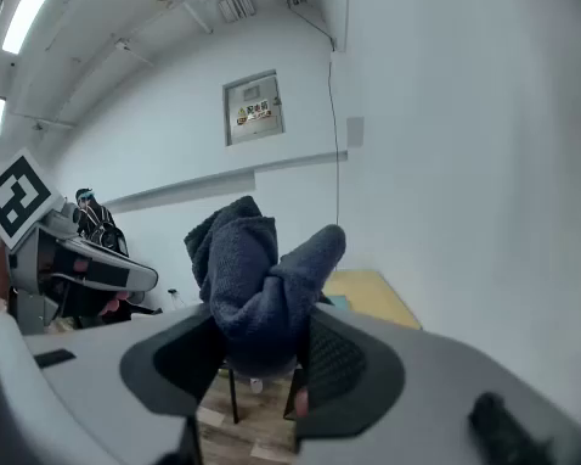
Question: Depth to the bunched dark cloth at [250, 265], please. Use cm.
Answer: Somewhere near 9.9 cm.

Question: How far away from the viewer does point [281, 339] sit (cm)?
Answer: I'd say 8.7 cm.

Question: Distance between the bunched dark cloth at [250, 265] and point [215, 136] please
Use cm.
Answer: Approximately 147.3 cm.

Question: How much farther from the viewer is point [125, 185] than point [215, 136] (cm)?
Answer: That's about 20.9 cm.

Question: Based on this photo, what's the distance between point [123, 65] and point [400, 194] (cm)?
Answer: They're about 294.7 cm apart.

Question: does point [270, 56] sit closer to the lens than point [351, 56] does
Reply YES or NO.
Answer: NO

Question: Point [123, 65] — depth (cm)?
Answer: Looks like 105.2 cm.

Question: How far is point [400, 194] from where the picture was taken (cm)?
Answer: I'd estimate 71.5 cm.

